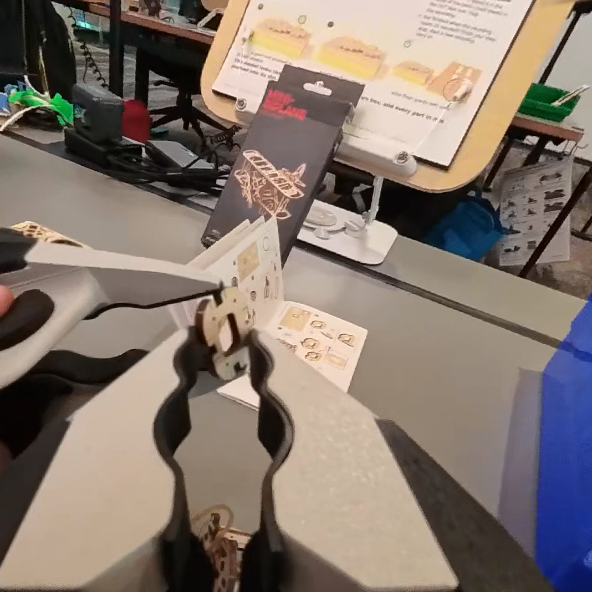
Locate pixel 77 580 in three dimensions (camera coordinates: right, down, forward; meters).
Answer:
(-0.031, 0.041, 0.053)

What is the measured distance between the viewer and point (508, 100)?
519 mm

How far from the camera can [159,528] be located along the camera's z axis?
0.063m

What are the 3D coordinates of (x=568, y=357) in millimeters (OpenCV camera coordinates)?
(221, 59, 408)

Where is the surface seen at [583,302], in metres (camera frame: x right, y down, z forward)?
(0.370, 0.023, 0.666)

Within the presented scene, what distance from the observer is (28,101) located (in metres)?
0.734

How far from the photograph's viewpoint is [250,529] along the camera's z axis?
0.233 metres

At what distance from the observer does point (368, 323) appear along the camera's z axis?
18.66 inches

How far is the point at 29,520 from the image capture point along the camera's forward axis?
61 millimetres

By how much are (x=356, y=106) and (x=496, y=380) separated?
1.014 feet

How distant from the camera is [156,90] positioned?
386.2 centimetres

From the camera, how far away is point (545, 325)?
0.579 m

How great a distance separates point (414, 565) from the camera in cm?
6.3
